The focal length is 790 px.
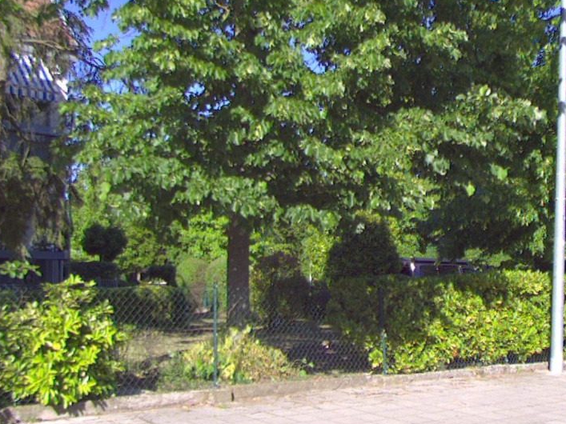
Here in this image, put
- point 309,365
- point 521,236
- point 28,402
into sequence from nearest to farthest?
point 28,402
point 309,365
point 521,236

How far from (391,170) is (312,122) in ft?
2.97

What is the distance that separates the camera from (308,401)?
26.5 ft

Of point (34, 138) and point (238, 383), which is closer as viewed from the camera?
point (238, 383)

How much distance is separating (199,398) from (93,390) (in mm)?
1169

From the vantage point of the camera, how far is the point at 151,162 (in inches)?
280

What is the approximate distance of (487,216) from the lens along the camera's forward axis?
15.1 meters

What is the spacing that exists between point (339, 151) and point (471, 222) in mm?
8231

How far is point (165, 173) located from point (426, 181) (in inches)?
96.2

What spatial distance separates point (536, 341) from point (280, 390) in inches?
192

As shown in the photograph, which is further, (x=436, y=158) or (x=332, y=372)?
(x=332, y=372)

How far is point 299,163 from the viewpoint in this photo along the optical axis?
7750 millimetres

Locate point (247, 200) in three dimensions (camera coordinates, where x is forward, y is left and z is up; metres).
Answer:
(7.20, 0.31, 0.10)

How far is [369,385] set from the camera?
30.2 ft

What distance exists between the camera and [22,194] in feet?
39.8

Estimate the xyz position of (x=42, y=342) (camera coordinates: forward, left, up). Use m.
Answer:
(6.98, 2.11, -1.11)

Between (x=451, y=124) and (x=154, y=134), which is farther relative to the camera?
(x=451, y=124)

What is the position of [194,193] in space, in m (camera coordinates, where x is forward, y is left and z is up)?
(7.08, 0.77, 0.15)

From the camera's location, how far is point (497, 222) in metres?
13.7

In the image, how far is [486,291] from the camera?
445 inches

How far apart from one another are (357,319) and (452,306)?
1572 millimetres

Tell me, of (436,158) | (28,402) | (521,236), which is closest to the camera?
(28,402)

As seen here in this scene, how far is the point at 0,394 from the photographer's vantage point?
23.0 feet
